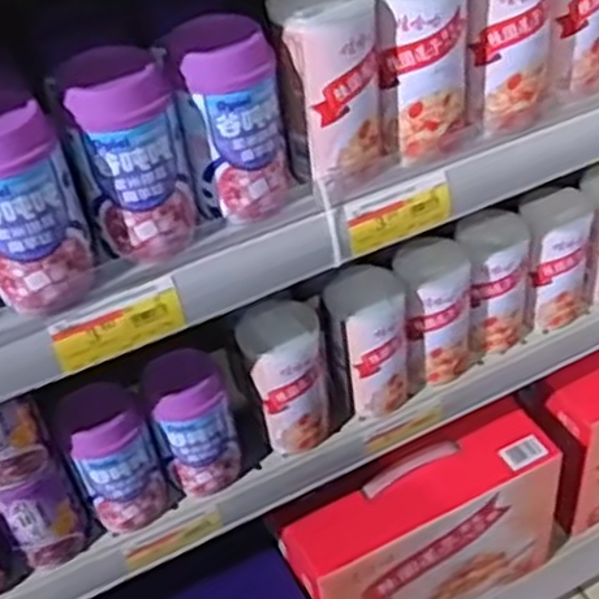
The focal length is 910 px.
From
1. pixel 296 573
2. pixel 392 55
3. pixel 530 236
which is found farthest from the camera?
pixel 296 573

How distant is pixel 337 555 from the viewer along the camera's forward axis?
2.635 feet

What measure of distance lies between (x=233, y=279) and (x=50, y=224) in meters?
0.125

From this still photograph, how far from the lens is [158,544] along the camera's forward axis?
721 millimetres

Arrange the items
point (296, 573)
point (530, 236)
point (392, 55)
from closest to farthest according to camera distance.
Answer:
point (392, 55) < point (530, 236) < point (296, 573)

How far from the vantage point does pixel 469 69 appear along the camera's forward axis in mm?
622

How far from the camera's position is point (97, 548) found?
0.713 metres

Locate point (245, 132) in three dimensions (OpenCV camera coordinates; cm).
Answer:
(-3.2, -9.9, 55.7)

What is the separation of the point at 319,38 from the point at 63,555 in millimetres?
429

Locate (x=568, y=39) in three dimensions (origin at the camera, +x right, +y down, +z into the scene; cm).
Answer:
(18.8, -18.1, 63.6)

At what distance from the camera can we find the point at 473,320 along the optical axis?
0.784m

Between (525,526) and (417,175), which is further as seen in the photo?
(525,526)

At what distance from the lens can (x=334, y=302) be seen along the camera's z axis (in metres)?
0.733

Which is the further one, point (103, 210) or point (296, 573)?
point (296, 573)

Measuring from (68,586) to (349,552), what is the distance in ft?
0.798

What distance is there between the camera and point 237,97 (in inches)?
21.37

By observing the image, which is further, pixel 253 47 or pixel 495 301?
pixel 495 301

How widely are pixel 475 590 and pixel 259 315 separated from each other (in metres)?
0.425

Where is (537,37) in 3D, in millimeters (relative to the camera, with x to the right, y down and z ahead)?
(158, -174, 607)

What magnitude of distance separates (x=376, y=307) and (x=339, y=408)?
0.370 ft

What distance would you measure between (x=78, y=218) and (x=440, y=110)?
24.4cm

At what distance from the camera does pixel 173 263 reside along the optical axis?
587 millimetres

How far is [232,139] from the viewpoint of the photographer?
0.558 metres
